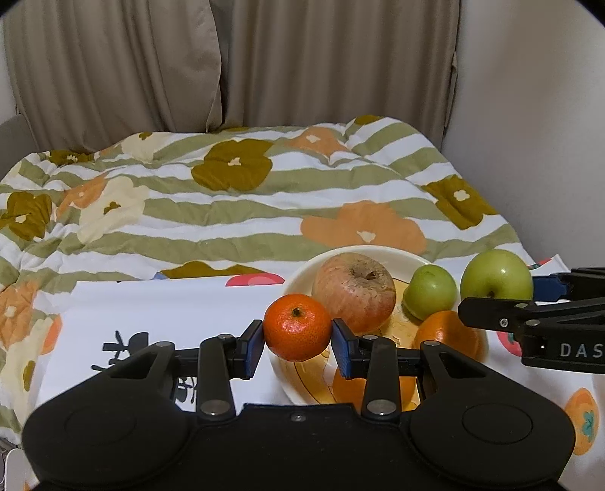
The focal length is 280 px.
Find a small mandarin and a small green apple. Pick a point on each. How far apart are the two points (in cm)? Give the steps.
Small mandarin: pixel (297, 327), depth ≈ 13.4 cm
Small green apple: pixel (429, 291), depth ≈ 23.5 cm
Difference in the image plane ≈ 12.0 cm
Depth difference = 23.5 − 13.4 = 10.1 cm
Distance = √(difference in the image plane² + depth difference²) = √(12.0² + 10.1²) = 15.7 cm
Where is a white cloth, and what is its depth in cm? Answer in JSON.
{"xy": [159, 314], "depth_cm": 26.9}
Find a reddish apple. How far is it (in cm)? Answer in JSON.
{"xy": [354, 289], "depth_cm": 21.1}
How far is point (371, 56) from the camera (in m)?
0.940
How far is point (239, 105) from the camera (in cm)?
102.0
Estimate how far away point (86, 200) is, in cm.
71.8
